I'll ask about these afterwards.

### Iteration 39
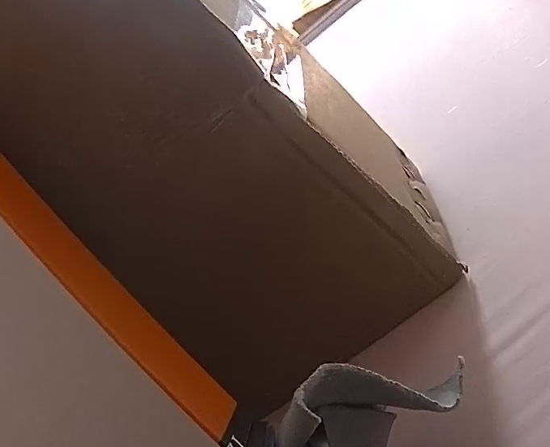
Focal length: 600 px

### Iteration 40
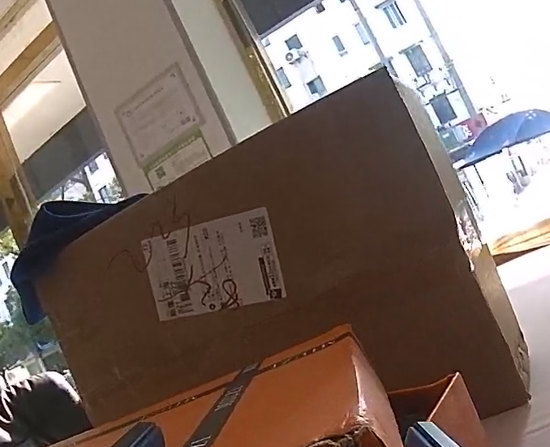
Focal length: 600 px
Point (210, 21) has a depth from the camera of 221.8 centimetres.
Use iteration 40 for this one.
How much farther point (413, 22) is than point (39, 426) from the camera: 151.7 centimetres.
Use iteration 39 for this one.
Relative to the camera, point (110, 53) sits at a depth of 23.9 centimetres.
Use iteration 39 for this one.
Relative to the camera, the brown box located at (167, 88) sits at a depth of 24.8 centimetres.
